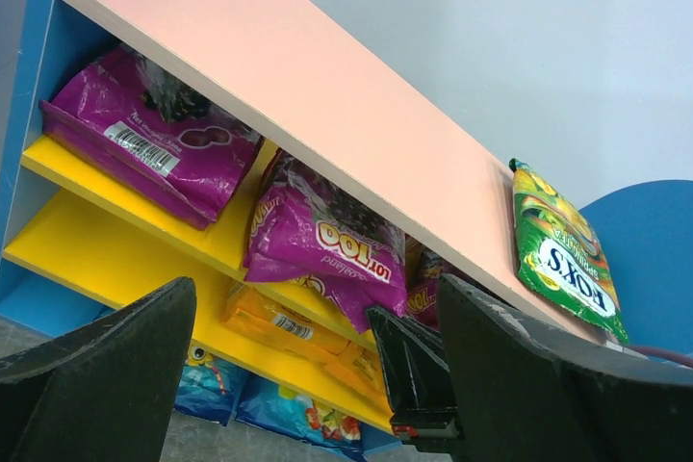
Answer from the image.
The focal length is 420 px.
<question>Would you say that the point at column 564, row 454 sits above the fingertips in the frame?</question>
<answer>no</answer>
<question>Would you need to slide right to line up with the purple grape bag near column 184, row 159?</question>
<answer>no</answer>
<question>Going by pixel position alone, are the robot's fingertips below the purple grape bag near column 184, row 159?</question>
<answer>yes</answer>
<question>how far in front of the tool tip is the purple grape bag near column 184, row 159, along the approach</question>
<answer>14.7 centimetres</answer>
